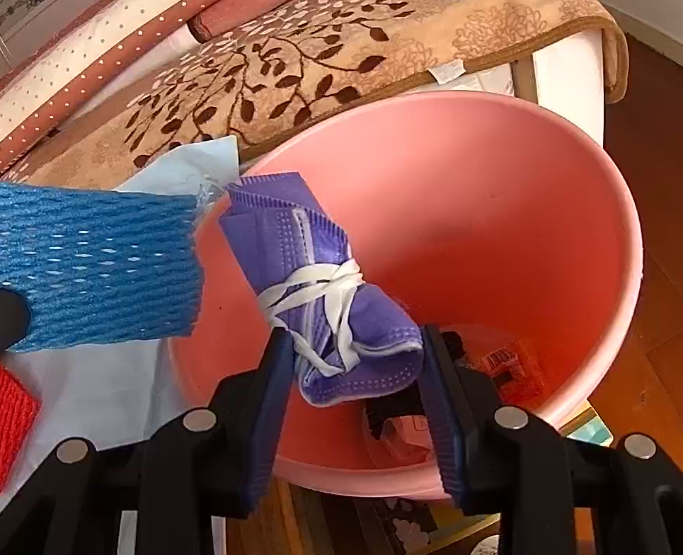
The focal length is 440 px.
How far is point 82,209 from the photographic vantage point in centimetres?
13.2

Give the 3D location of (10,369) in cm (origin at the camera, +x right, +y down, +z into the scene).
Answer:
(-28.4, 8.8, 29.1)

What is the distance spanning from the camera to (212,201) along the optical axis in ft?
1.039

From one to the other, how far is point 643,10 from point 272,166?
1407mm

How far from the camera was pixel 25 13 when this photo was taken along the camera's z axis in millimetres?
1815

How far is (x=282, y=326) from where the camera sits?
12.6 centimetres

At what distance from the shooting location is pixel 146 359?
0.243m

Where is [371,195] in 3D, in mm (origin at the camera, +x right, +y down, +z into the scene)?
(21, -56, 297)

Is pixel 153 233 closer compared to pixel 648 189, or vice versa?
pixel 153 233

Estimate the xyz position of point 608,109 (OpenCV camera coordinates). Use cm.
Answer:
(66.5, -40.2, 87.7)

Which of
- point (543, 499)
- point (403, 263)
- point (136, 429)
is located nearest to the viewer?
point (543, 499)

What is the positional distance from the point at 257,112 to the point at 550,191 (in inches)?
11.29

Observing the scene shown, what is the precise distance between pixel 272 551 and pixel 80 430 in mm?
137

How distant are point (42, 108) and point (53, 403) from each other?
1.738 feet

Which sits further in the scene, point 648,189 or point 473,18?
point 648,189

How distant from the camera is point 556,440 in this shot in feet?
0.235

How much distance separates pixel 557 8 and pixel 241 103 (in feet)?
1.088

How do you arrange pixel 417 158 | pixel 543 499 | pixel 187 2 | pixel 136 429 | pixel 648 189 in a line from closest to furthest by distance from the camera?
pixel 543 499, pixel 136 429, pixel 417 158, pixel 187 2, pixel 648 189

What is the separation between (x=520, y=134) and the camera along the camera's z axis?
21.4cm

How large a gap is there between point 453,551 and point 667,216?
27.27 inches

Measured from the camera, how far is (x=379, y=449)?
331mm

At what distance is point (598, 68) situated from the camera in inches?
15.09
